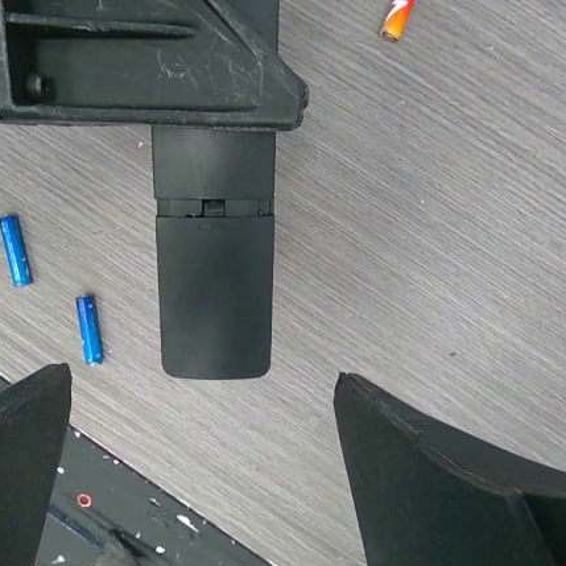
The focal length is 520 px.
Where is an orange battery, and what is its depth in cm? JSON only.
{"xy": [397, 23], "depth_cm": 25.7}
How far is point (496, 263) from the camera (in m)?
0.279
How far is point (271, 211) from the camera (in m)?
0.164
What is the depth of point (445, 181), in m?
0.276
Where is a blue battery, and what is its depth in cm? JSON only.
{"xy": [11, 224], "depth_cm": 30.8}
